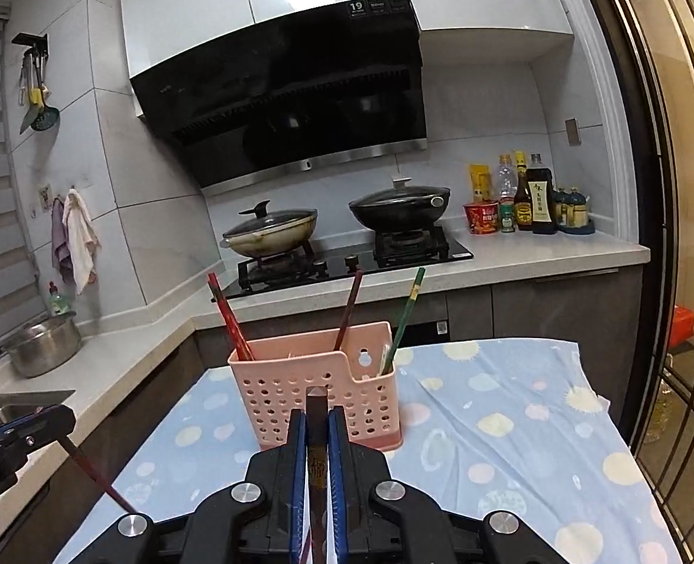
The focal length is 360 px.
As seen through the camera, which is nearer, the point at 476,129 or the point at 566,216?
the point at 566,216

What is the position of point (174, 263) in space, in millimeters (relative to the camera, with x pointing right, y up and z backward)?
(-575, 75, -1140)

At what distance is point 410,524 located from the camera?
6.2 centimetres

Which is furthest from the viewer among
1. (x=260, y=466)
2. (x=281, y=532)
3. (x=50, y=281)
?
(x=50, y=281)

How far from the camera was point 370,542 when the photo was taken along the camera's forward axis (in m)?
0.061

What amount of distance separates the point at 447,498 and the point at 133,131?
1257 millimetres

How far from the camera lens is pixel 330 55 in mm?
930

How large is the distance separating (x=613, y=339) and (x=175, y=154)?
161.6 cm

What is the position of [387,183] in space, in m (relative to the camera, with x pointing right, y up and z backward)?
(0.158, 0.381, -1.379)

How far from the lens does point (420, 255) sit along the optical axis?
1056 millimetres

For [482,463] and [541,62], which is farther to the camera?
[541,62]

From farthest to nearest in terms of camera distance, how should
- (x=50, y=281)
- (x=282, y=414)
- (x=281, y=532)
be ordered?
(x=50, y=281) → (x=282, y=414) → (x=281, y=532)

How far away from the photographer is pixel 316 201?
1.416 meters

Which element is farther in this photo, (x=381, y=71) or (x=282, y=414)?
(x=381, y=71)

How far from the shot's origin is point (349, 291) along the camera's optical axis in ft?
2.910

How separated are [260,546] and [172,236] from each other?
1.261 meters

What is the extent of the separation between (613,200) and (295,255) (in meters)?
1.039

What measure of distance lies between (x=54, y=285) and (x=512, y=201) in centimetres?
160.0

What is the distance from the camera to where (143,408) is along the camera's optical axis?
67.5 cm

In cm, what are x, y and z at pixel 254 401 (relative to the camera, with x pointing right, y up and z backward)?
(-10.9, -14.1, -40.9)

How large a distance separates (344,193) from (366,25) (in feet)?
2.197

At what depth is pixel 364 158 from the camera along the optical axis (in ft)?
4.347

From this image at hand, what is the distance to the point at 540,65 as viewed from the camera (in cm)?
112.0
